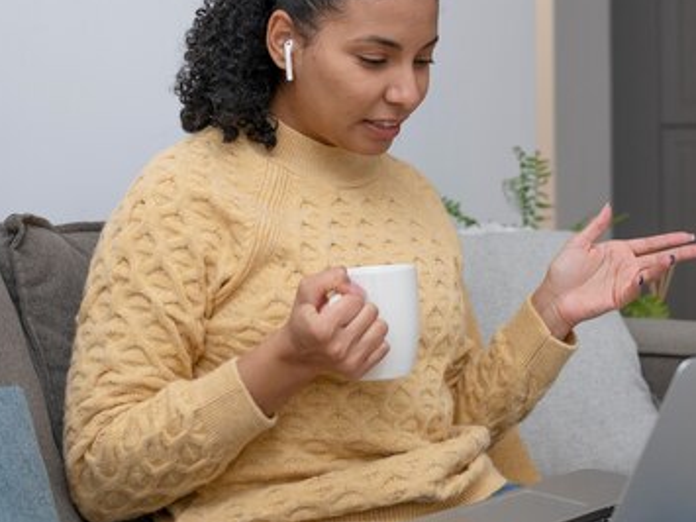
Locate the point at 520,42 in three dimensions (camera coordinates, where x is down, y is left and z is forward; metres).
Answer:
(-0.47, -0.37, 3.06)

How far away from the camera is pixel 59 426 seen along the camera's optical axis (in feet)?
4.69

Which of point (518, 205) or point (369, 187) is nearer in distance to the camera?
point (369, 187)

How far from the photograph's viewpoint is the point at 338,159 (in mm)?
1443

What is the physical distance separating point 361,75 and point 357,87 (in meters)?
0.01

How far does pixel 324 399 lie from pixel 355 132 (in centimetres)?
25

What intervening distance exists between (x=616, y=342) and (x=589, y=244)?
0.66 meters

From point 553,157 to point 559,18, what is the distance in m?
0.43

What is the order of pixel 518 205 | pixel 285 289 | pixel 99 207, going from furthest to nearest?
1. pixel 518 205
2. pixel 99 207
3. pixel 285 289

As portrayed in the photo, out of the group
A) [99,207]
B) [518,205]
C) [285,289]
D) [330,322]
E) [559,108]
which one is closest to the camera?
[330,322]

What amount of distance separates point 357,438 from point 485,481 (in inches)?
6.4

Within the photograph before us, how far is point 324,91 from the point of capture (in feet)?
4.45

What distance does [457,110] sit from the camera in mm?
2807

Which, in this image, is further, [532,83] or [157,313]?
[532,83]

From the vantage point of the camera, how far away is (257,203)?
1.35 meters

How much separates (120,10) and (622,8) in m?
3.23

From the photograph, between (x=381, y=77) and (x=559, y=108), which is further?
(x=559, y=108)

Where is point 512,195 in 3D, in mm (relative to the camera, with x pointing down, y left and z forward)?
(-139, -350, 3053)

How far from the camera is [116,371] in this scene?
1240 mm

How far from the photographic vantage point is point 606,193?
4.50m

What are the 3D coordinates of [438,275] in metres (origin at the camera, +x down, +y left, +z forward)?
(0.01, -0.09, 1.44)

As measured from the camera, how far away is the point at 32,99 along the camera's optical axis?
5.86 feet

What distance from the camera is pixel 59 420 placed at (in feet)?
4.71
